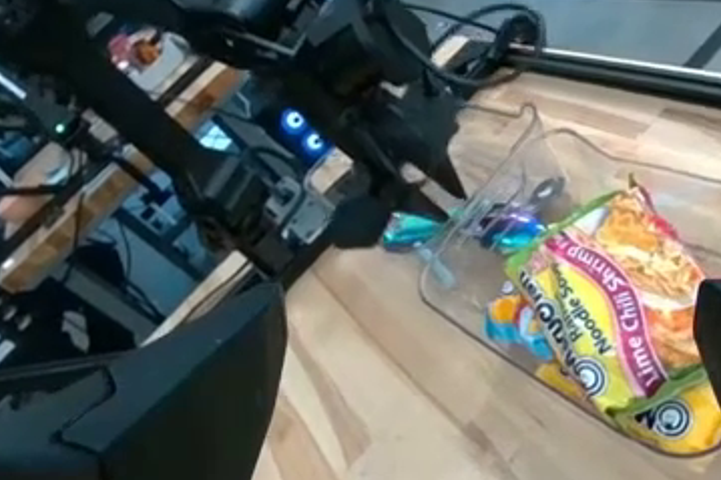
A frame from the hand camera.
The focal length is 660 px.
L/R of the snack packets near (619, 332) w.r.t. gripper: right
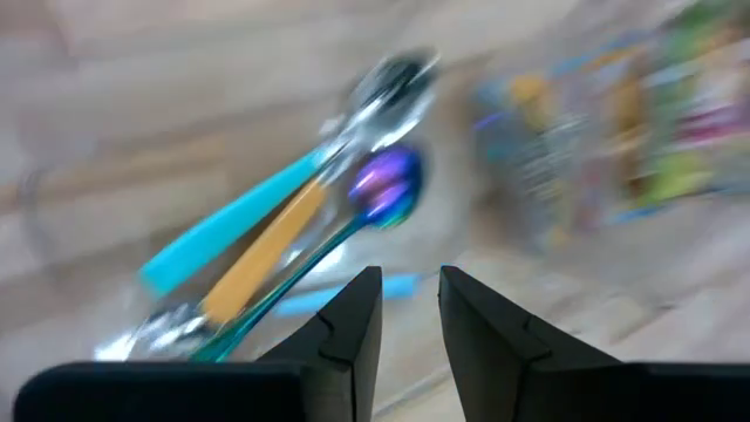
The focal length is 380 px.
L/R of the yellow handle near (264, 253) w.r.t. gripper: left
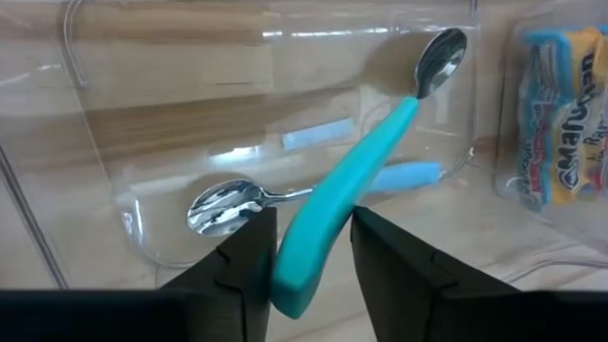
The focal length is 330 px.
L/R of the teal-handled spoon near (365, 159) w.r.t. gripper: right
